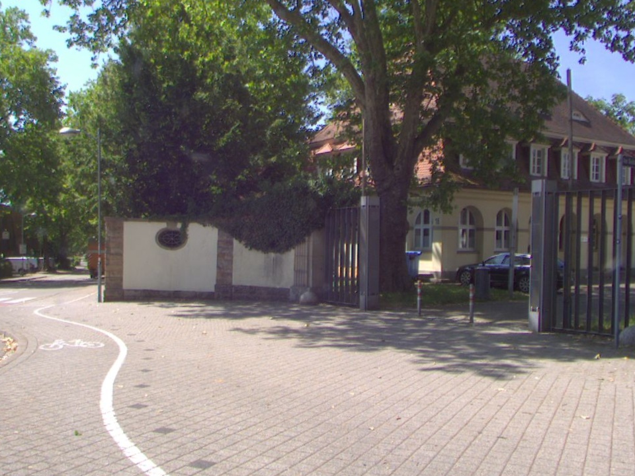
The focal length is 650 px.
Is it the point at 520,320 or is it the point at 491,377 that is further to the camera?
the point at 520,320

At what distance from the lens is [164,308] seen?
18.4 metres

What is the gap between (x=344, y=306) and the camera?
19.0 meters

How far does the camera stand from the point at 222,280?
21718 mm

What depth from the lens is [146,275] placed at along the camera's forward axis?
2204 centimetres

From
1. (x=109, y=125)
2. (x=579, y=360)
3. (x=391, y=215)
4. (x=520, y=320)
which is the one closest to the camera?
(x=579, y=360)

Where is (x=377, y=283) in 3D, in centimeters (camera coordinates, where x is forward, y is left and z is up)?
(1806, -161, -123)

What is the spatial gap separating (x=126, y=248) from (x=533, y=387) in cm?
1693

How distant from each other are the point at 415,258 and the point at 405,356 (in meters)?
19.5

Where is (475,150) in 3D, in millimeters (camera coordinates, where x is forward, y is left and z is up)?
(24940, -5796, 3128)

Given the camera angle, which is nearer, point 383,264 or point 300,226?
point 300,226

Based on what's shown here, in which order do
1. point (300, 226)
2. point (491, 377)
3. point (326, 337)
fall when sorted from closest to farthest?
1. point (491, 377)
2. point (326, 337)
3. point (300, 226)

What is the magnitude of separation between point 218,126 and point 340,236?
249 inches

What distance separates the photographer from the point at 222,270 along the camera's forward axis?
2176 cm

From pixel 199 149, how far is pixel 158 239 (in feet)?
11.6

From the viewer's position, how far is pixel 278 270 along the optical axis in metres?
20.7

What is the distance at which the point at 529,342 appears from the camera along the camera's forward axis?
12.2 m

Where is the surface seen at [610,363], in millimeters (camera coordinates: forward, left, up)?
(9789, -4213, -1753)

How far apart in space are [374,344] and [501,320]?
5860 millimetres

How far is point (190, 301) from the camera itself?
70.3 feet

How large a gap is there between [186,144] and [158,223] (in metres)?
2.79

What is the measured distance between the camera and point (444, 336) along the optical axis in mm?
12775

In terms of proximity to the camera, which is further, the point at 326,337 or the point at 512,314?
the point at 512,314
